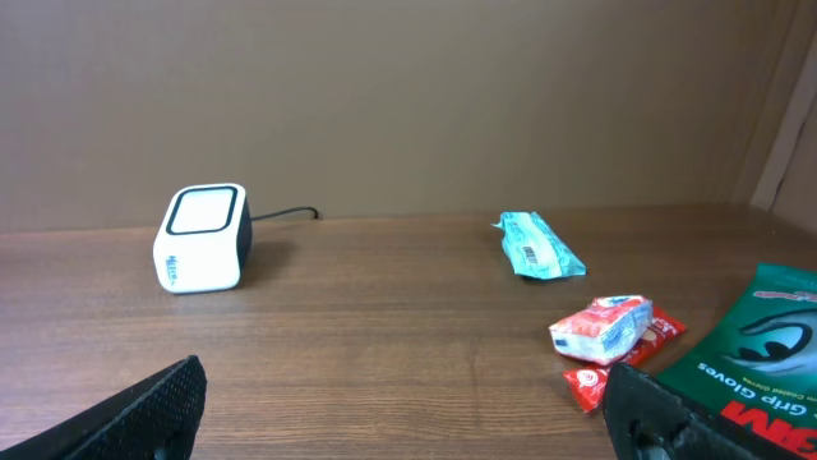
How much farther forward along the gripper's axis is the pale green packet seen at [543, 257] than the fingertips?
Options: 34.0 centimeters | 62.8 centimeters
34.0 centimeters
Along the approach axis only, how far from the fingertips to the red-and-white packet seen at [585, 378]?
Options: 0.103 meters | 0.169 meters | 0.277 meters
0.169 meters
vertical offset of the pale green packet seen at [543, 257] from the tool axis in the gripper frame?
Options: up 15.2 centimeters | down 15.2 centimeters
down 15.2 centimeters
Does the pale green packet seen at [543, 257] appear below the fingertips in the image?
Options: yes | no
no
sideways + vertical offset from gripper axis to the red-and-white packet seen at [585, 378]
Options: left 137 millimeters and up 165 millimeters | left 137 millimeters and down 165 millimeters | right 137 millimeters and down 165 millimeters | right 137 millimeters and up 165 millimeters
right 137 millimeters and down 165 millimeters
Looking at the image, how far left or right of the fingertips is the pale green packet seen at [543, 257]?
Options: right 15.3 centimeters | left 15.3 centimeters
right 15.3 centimeters
